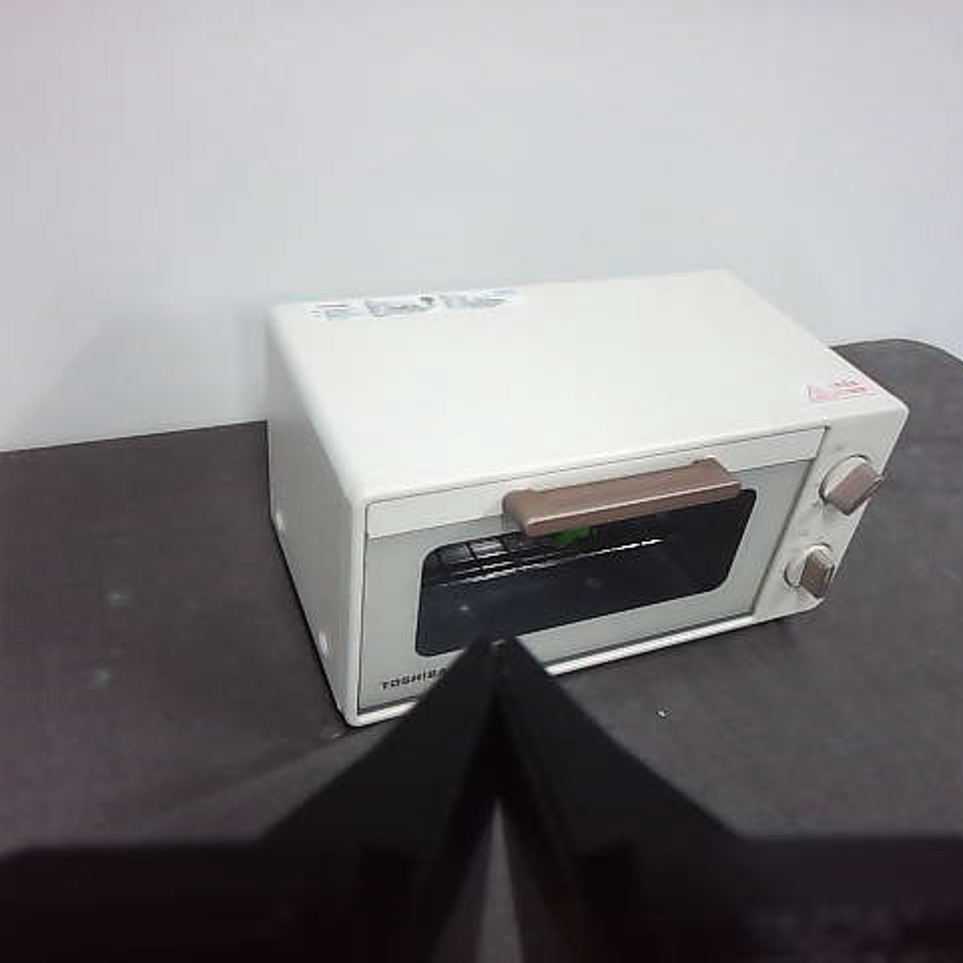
> From the tips of the fingers, how far is it to the beige handle at (574, 506)?
A. 206 millimetres B. 352 millimetres C. 71 millimetres D. 121 millimetres
B
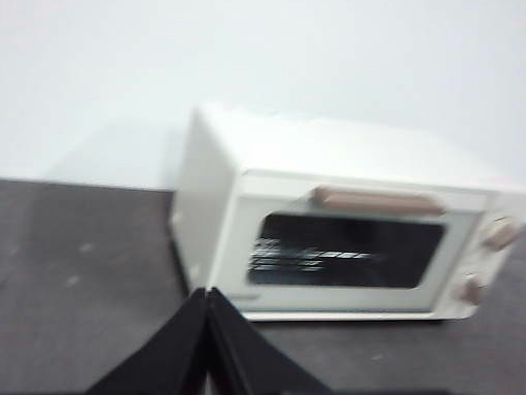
> From the tips of the fingers, how far is it to the beige handle at (335, 198)?
A. 153 millimetres B. 329 millimetres
B
